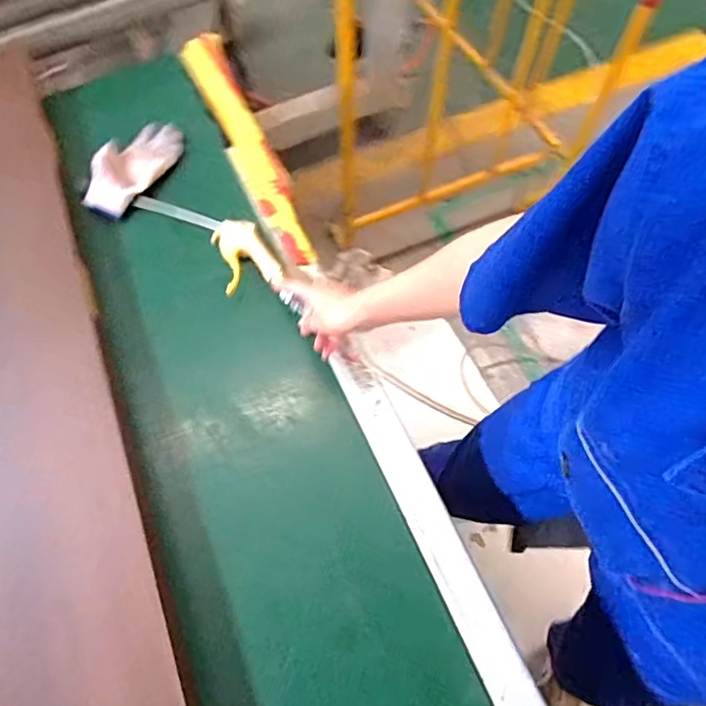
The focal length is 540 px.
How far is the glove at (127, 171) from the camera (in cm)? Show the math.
Edges: (85, 206), (171, 124)
Physical size ≈ 18.3 cm
Size in the image = sqrt((171 - 85)^2 + (206 - 124)^2) = 119 px
Depth = focal length * physical size / size in the image = 540 * 18.3 / 119 = 83.0 cm
